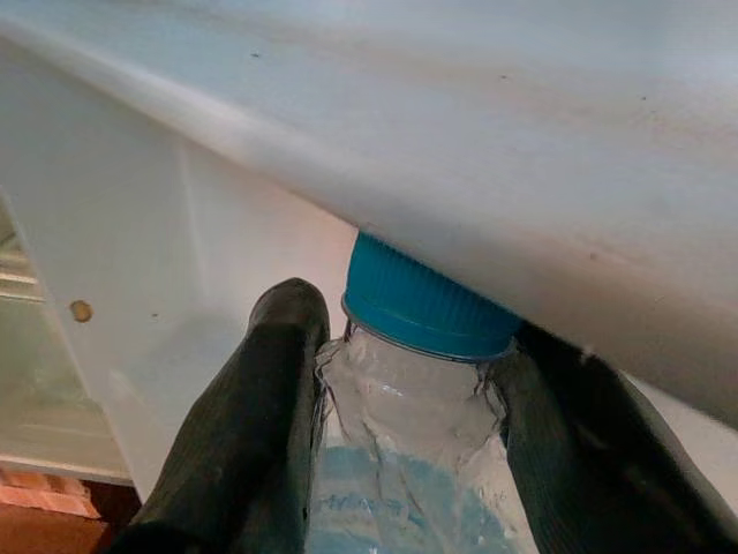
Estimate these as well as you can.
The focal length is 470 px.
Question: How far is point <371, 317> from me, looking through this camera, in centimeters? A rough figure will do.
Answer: 7

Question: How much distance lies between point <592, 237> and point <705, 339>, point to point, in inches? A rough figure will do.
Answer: 1

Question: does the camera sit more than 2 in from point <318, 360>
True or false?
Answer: True.

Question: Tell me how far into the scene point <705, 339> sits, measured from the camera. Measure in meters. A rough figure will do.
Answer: 0.08

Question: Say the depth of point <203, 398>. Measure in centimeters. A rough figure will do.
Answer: 7

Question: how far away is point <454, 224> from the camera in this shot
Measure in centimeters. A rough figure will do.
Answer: 8

